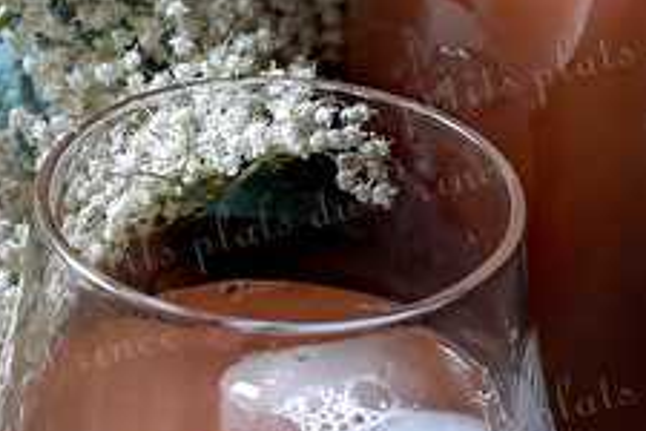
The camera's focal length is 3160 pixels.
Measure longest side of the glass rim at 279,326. 7 centimeters.
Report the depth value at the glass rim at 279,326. About 44 centimeters.
